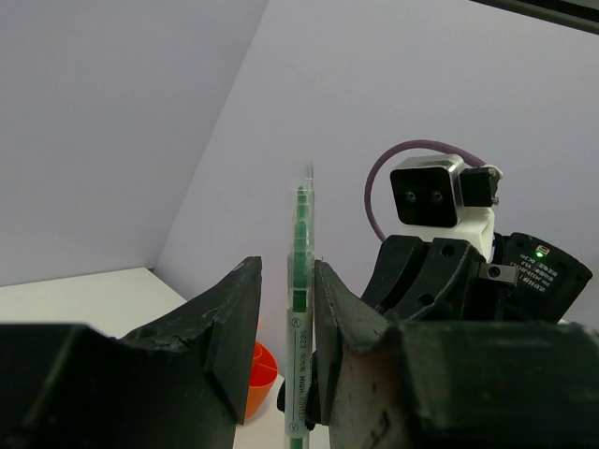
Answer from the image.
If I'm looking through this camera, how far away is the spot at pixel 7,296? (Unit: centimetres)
~65.6 centimetres

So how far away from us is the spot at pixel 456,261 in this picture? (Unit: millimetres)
~192 millimetres

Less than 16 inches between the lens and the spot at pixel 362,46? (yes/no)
No

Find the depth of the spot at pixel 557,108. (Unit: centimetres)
~64.2 centimetres

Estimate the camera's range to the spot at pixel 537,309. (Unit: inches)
~9.3 inches

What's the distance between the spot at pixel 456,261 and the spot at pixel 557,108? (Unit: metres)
~0.627 metres

